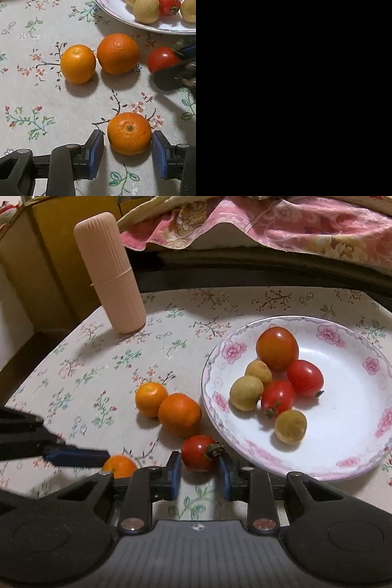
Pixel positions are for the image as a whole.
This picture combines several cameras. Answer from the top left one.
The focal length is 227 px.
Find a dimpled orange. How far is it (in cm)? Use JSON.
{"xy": [129, 133], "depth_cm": 15.2}
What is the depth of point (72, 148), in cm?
11.2
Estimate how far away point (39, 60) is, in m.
0.22
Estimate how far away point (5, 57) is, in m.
0.23
